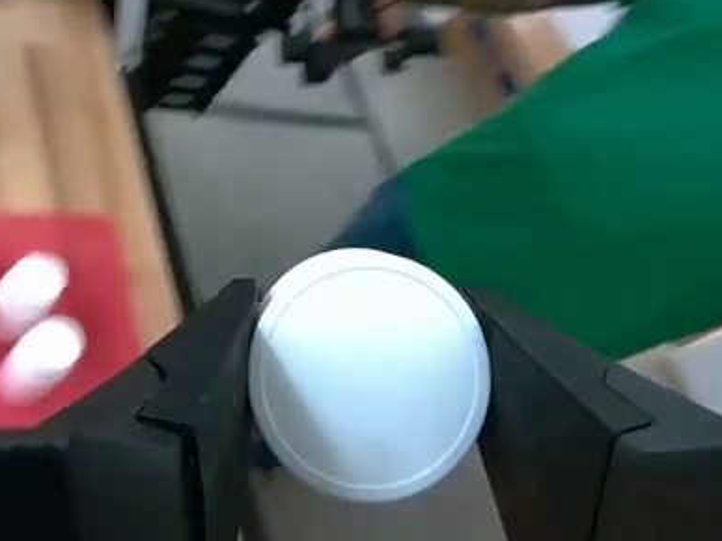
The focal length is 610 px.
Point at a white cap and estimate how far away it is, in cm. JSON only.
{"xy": [368, 351], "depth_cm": 8.8}
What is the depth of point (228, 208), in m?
1.933
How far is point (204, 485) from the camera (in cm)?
6.9
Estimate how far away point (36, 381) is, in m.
0.407
